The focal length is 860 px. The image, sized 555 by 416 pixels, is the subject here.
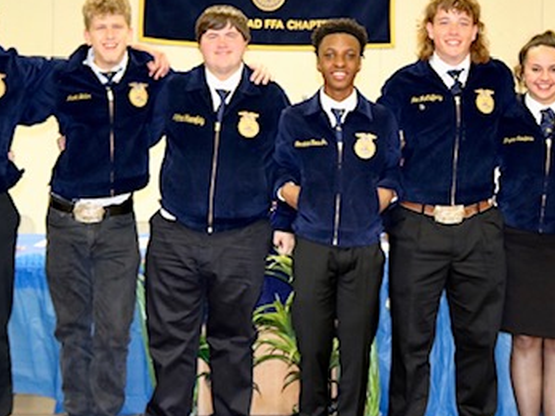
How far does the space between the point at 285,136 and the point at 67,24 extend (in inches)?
117

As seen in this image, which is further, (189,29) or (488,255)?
(189,29)

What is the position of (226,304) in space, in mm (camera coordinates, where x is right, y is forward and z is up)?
(-172, 2902, -325)

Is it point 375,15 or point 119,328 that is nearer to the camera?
point 119,328

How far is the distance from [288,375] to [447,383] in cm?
61

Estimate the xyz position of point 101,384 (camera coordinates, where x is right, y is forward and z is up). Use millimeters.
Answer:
(-603, 2976, -606)

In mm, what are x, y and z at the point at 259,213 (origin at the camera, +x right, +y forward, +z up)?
(-59, 2872, -18)

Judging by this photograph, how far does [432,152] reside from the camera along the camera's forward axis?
279 cm

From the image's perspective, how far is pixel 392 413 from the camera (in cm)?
293

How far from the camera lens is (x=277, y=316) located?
326cm

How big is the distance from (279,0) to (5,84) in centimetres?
266

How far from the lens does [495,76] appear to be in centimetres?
284

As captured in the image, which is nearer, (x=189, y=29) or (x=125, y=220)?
(x=125, y=220)

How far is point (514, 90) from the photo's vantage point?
2852mm

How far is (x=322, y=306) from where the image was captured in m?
2.81

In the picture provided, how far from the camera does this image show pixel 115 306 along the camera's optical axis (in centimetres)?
294

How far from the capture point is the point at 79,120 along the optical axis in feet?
9.40

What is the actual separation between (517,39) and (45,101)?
3.48 m

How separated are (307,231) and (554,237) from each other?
809 mm

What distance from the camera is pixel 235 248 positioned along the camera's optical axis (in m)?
2.85

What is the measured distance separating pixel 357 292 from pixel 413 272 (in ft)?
0.64
